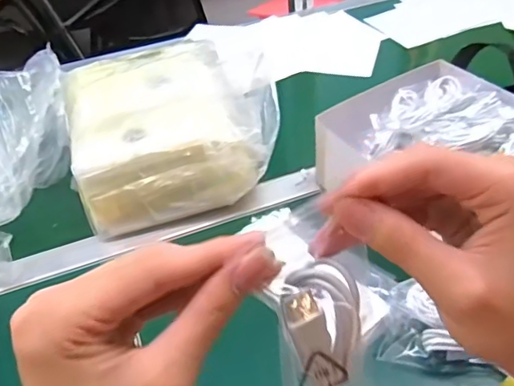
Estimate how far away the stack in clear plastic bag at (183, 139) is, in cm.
62.9
